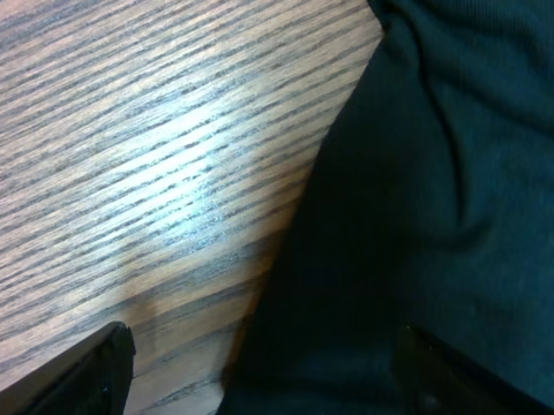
Horizontal alignment with the fabric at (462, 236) requires moving which way, left or right? Reply in plain English. Answer: Confirmed: right.
My hand camera: how far up or down to the fabric from my aim? Reply in plain English. Answer: 0.02 m up.
